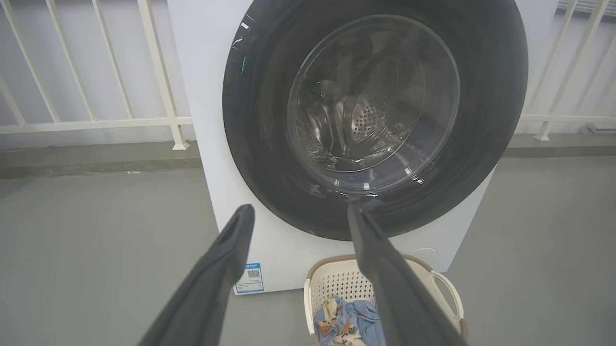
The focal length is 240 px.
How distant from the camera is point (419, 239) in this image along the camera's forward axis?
56.8cm

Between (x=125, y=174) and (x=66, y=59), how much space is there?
50.9cm

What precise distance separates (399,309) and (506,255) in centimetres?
90.8

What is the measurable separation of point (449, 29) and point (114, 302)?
89.6 cm

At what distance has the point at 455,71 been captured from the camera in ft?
1.190

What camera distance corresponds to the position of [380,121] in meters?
0.458

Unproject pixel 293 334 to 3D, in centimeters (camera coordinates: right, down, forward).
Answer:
(-2.8, 37.5, 52.2)

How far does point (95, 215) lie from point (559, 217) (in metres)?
1.731

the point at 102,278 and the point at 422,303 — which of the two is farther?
the point at 102,278

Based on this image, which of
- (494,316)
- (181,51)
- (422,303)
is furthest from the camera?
(494,316)

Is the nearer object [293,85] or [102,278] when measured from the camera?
[293,85]

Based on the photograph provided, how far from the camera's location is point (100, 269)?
656 mm

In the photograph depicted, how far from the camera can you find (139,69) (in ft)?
2.986

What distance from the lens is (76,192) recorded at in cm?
96.3

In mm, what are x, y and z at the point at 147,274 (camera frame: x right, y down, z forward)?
(-437, 301, 647)

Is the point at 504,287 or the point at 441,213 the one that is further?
the point at 504,287

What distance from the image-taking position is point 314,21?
1.003 feet

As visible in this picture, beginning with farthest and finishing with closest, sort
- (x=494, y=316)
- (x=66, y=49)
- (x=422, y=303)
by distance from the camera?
(x=66, y=49) → (x=494, y=316) → (x=422, y=303)

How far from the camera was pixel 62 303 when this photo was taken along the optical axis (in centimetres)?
56.1

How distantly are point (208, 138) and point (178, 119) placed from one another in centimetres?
73.1

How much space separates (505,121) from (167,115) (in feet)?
3.558

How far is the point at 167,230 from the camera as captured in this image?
0.795 m

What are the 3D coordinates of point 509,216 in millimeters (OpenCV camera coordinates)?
(770, 190, 879)
